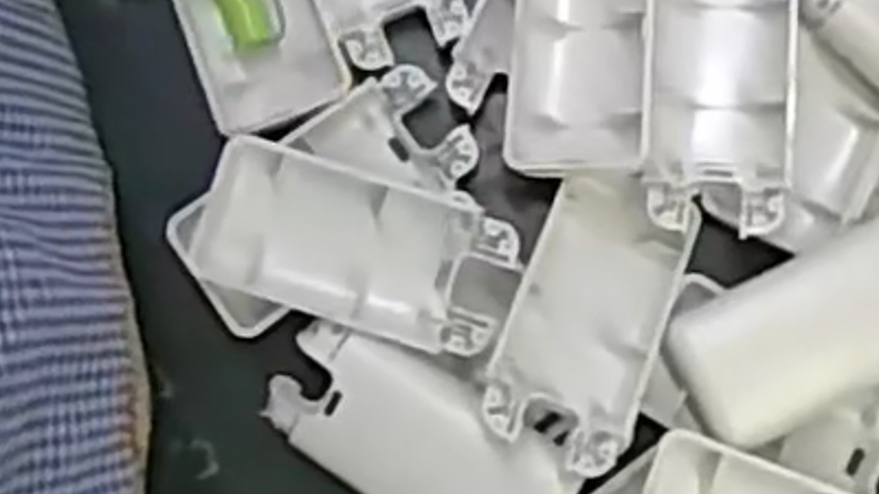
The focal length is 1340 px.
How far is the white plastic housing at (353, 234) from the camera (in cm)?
41.0
